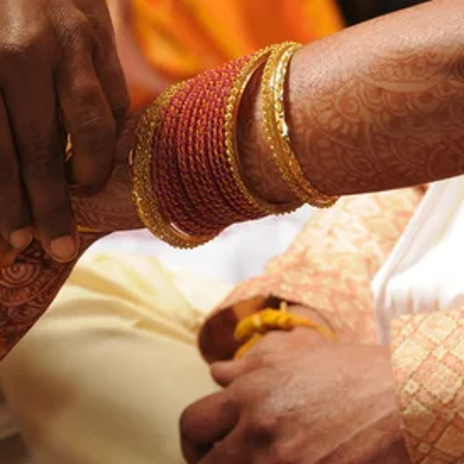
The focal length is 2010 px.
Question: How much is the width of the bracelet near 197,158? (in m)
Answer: Approximately 0.065 metres.

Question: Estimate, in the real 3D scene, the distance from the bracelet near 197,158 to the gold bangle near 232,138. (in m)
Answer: Looks like 0.015 metres.

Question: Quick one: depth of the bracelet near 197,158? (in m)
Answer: About 0.704 metres from the camera.

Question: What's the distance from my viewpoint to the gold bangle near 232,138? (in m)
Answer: Estimated at 0.698 metres.

